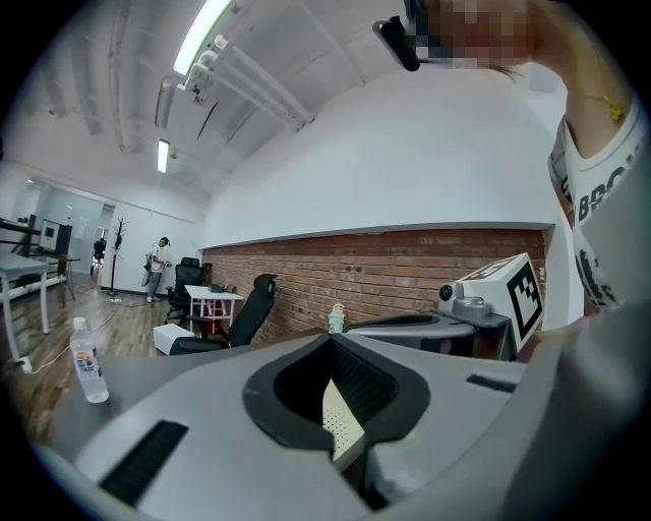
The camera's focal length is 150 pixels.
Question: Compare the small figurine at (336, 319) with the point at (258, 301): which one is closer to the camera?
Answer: the small figurine at (336, 319)

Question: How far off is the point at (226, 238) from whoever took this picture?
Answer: approx. 209.9 centimeters

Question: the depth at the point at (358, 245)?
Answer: approx. 99.7 centimeters

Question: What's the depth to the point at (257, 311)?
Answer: approx. 104.6 centimeters

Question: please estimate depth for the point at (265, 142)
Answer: approx. 201.6 centimeters

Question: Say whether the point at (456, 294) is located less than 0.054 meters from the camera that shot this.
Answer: nope

